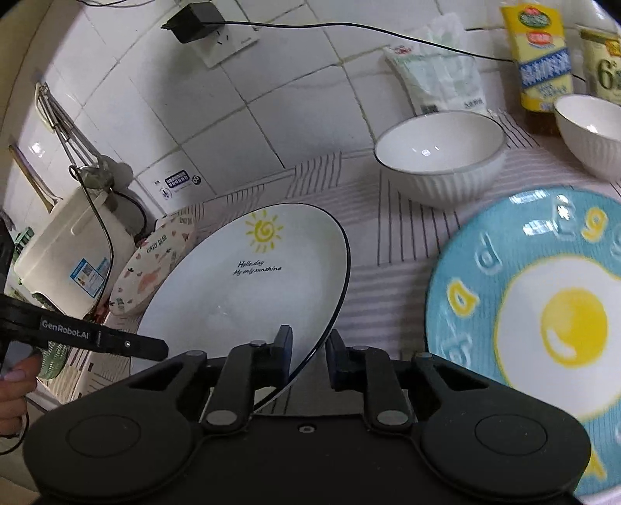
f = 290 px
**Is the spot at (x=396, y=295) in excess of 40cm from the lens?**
Nope

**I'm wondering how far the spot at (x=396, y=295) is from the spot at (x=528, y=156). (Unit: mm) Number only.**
215

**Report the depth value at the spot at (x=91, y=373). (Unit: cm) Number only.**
34.8

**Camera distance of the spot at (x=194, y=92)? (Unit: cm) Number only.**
35.8

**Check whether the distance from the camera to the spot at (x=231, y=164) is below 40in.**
Yep

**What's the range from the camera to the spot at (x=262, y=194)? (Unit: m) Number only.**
0.414

